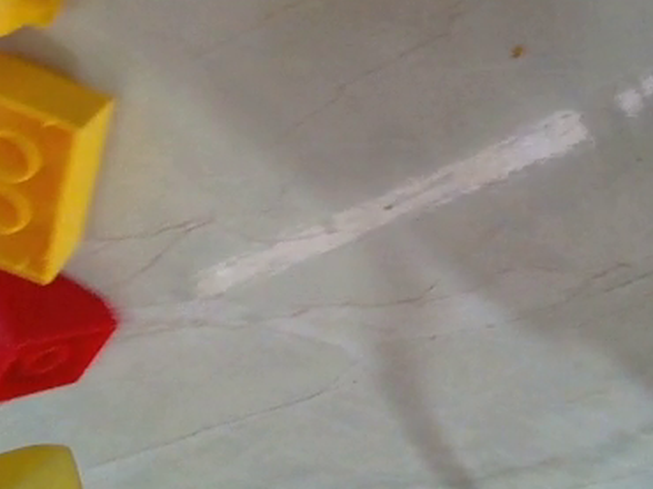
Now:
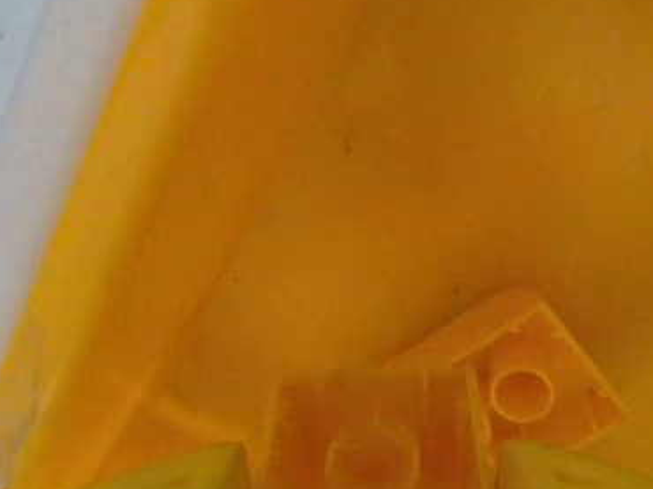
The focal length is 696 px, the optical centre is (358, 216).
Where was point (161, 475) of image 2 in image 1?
on the gripper
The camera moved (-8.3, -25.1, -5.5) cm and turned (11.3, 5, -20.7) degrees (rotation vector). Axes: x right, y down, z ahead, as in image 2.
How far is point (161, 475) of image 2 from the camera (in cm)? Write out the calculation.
Same point in image 1: it moves with the camera, so can't triangulate
Estimated depth ≈ 8.0 cm
